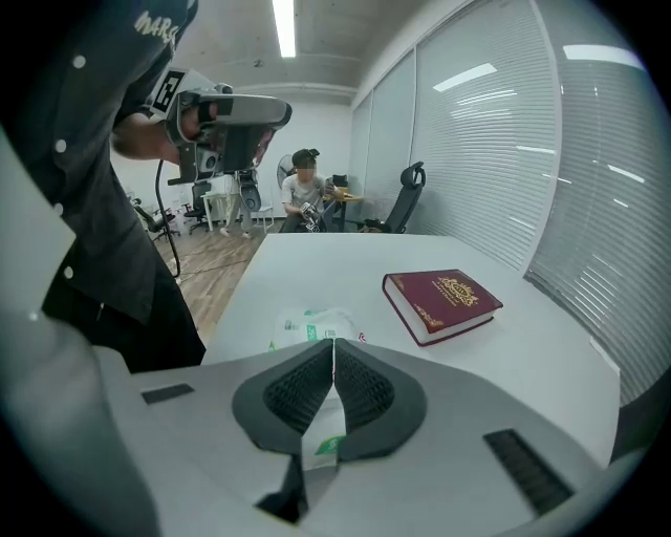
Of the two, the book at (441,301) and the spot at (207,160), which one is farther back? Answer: The book at (441,301) is further.
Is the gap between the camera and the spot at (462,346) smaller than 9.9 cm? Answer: no
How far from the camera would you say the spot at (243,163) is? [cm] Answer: It's 18.2 cm away.
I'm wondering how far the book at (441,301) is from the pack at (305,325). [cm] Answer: I get 22.8 cm.
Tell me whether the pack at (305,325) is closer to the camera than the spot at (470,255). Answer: yes
